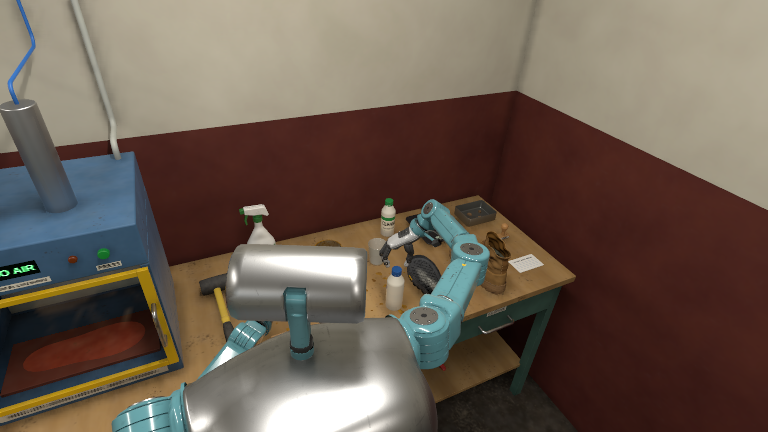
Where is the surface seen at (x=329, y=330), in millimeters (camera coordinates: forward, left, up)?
(741, 94, -197)

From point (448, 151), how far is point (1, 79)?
5.058ft

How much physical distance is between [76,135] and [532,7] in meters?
1.698

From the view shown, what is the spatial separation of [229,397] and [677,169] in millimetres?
1442

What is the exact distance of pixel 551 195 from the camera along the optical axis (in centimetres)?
188.4

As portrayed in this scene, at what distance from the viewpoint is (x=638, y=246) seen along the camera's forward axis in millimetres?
1556

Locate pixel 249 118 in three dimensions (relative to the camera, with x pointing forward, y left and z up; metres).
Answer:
(1.481, 0.463, 0.335)

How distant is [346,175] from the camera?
1.782 metres

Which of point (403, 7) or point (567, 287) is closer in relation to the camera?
point (403, 7)

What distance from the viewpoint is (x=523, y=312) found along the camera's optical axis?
1726mm

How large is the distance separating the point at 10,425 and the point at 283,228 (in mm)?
996

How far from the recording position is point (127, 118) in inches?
51.82

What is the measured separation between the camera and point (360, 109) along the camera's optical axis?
5.412 feet

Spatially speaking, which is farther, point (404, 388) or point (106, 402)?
point (106, 402)

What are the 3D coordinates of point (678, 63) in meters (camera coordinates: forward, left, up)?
(1.309, -0.895, 0.464)

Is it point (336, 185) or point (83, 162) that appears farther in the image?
point (336, 185)

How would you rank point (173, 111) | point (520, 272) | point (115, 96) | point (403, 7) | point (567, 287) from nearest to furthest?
point (115, 96)
point (173, 111)
point (403, 7)
point (520, 272)
point (567, 287)

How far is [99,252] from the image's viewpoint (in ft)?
3.186

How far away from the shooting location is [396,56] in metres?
1.598

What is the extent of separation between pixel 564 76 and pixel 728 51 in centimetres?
56.9

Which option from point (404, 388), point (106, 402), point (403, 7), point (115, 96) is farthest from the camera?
point (403, 7)

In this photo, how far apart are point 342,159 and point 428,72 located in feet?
1.581

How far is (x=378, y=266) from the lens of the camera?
1.707 m
